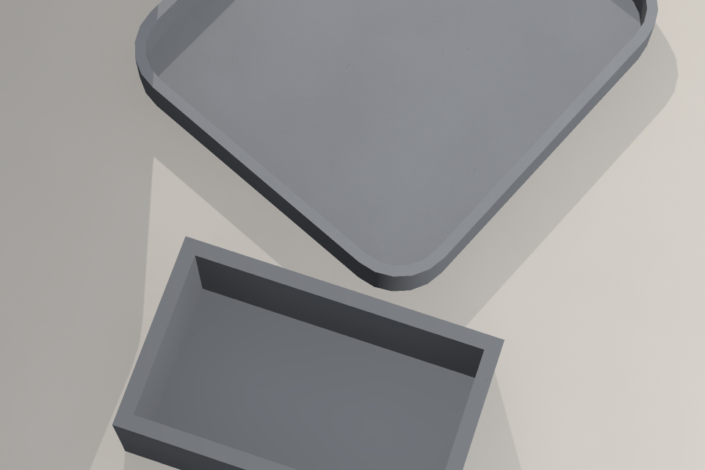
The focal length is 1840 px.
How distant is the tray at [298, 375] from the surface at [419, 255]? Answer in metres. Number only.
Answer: 0.077
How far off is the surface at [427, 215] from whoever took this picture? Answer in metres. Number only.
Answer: 0.828
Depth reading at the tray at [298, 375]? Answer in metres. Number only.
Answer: 0.803
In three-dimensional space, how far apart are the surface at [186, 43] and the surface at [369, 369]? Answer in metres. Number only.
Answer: 0.177
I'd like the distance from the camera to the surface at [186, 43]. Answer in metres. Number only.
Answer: 0.855
